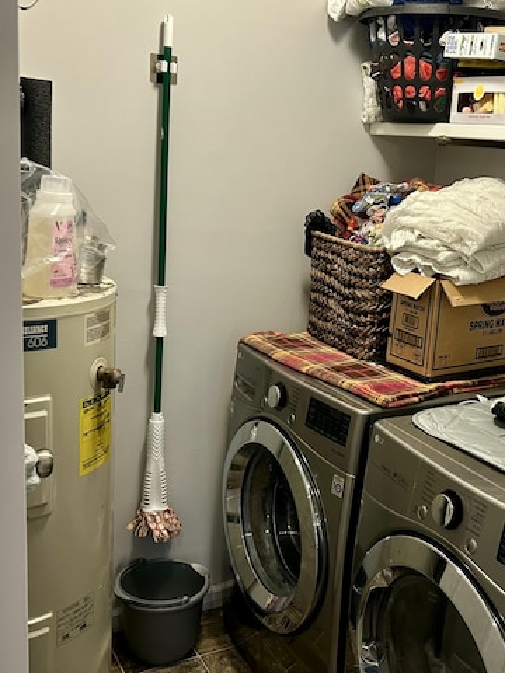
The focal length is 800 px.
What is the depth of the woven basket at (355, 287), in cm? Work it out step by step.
Endpoints: (351, 241), (346, 353)
Actual size: about 29.5 cm
Size in pixels = sqrt((351 - 346)^2 + (353 - 241)^2) = 112 px
Distance = focal length * actual size / size in pixels = 800 * 29.5 / 112 = 210.7 cm
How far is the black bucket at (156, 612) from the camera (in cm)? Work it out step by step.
Endpoints: (161, 559), (161, 666)
Actual size: about 30.0 cm
Size in pixels = 666 - 559 = 107 px
Distance = focal length * actual size / size in pixels = 800 * 30.0 / 107 = 224.3 cm
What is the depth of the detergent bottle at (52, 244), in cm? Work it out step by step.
Endpoints: (50, 173), (50, 298)
Actual size: about 23.8 cm
Size in pixels = 298 - 173 = 125 px
Distance = focal length * actual size / size in pixels = 800 * 23.8 / 125 = 152.3 cm
